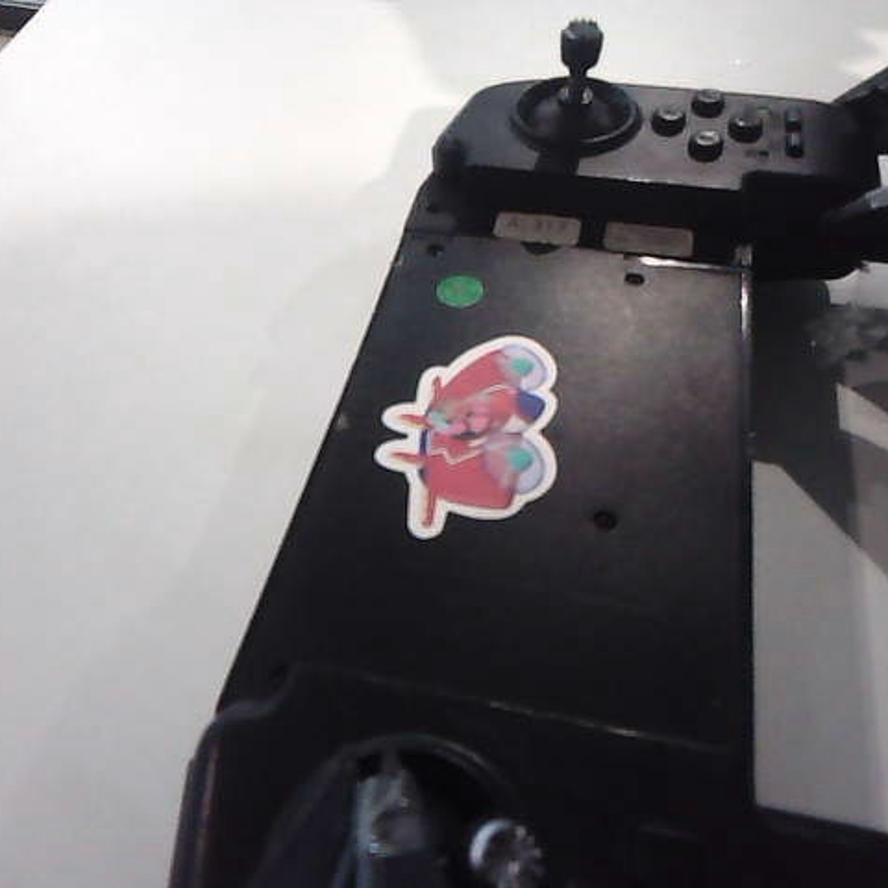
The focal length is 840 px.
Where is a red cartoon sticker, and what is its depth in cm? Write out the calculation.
Location: (474, 454)
Opposite edges: (404, 472), (555, 402)
Apparent size = sqrt((555 - 404)^2 + (472 - 402)^2) = 166 px
Physical size: about 3.4 cm
Depth = focal length * physical size / apparent size = 840 * 3.4 / 166 = 17.2 cm
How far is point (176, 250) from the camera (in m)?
0.234
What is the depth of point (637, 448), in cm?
16.1
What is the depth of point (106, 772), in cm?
15.0
